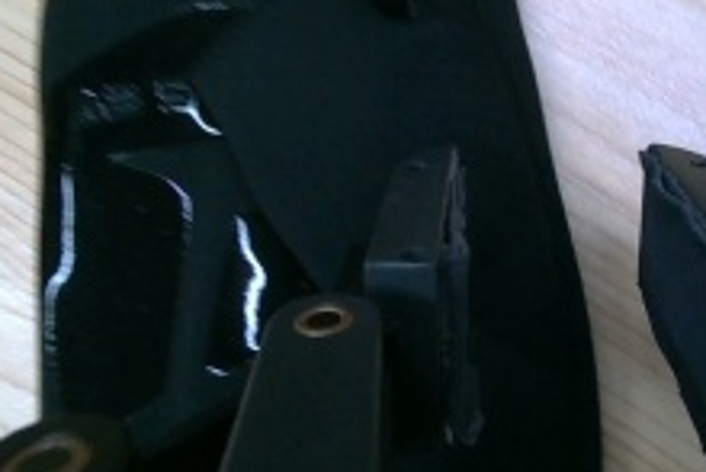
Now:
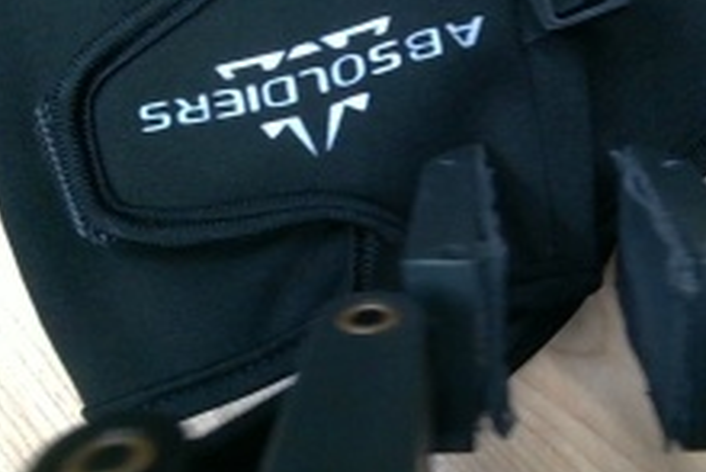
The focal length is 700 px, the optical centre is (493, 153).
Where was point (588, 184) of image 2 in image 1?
moved
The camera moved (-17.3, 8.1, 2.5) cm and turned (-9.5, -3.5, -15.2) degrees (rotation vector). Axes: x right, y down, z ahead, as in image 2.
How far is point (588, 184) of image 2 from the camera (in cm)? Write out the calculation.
Match in image 1: it moved, so can't triangulate
Estimated depth ≈ 9.4 cm
